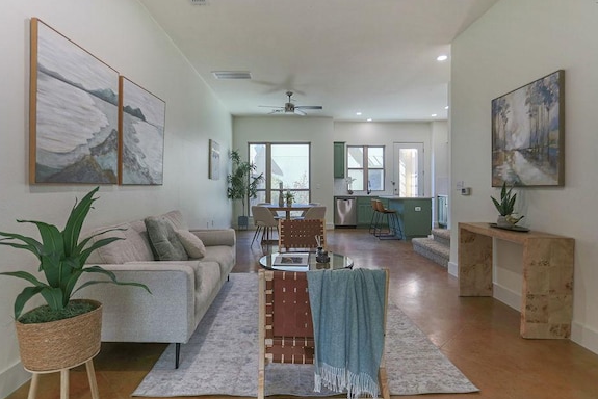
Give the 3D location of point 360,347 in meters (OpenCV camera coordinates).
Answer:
(0.28, 0.67, 1.46)

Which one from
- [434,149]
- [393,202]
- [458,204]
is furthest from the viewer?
[434,149]

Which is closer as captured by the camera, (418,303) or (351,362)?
(351,362)

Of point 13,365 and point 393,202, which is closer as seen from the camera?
point 13,365

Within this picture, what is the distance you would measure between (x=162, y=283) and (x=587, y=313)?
9.80ft

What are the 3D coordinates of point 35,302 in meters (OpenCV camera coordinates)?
(-1.59, 0.63, 1.91)

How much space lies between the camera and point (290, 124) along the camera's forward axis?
8444mm

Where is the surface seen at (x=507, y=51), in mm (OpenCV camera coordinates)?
(2022, -1444, 3154)

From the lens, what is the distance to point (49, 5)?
6.36 feet

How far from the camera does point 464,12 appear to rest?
3445mm

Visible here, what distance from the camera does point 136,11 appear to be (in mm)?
3056

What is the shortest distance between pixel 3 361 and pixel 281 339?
1542mm

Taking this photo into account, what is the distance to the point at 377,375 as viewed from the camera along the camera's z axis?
58.3 inches

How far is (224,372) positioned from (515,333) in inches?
90.1

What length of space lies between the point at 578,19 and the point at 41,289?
149 inches

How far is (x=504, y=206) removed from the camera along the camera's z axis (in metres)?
2.98

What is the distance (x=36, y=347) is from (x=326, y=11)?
142 inches

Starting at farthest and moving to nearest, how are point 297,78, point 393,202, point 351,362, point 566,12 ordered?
point 393,202
point 297,78
point 566,12
point 351,362

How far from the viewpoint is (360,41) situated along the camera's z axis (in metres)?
4.08

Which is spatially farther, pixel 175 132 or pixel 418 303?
pixel 175 132

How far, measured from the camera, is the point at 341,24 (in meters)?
3.64

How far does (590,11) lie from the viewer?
2.31m

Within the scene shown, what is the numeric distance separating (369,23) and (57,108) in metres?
3.19
